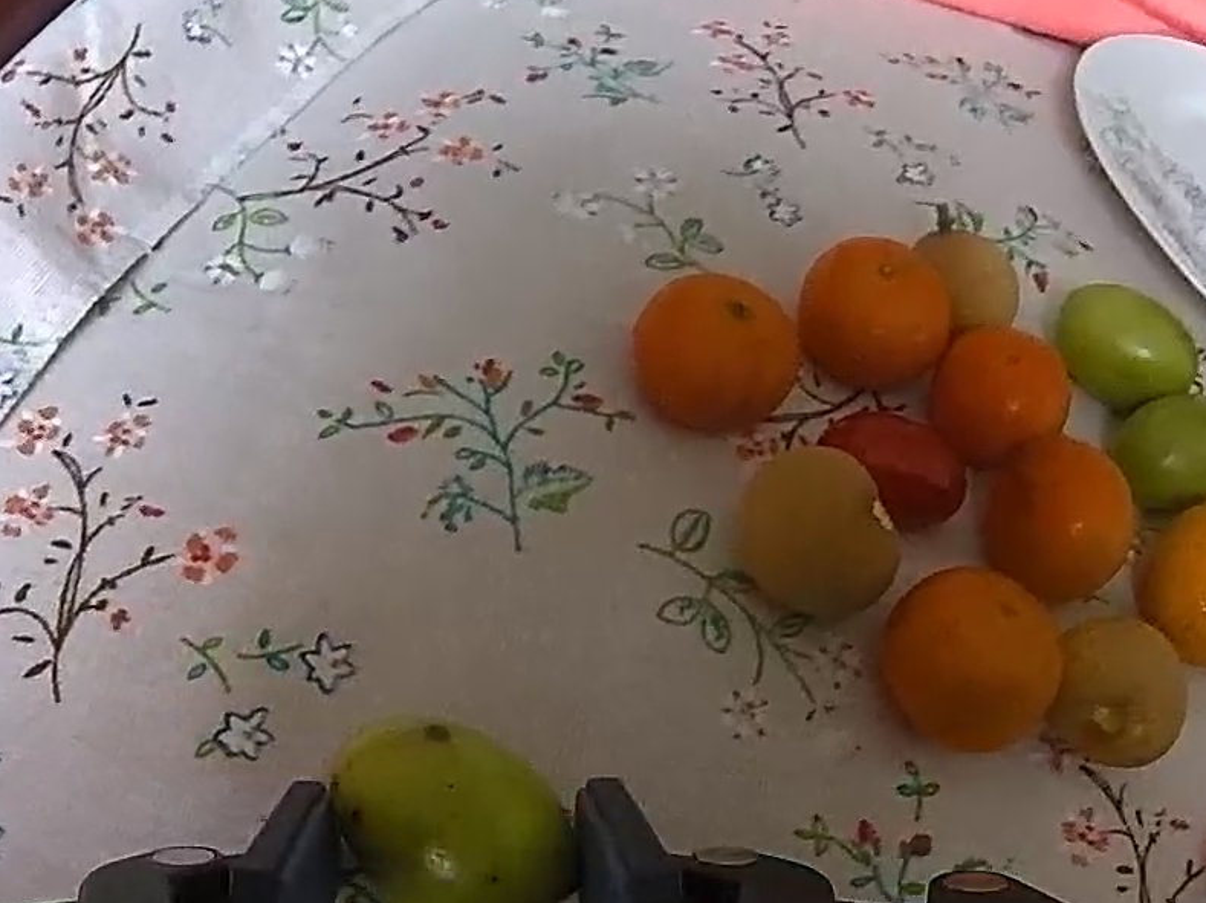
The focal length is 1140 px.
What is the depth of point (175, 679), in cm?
18.6
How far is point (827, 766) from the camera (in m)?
0.187
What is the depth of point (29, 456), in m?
0.208
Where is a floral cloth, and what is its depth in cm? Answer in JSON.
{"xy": [213, 419], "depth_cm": 21.6}
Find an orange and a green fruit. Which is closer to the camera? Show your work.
Orange: pixel (968, 647), depth ≈ 17.7 cm
Green fruit: pixel (459, 831), depth ≈ 13.9 cm
Depths: 13.9 < 17.7
Answer: green fruit
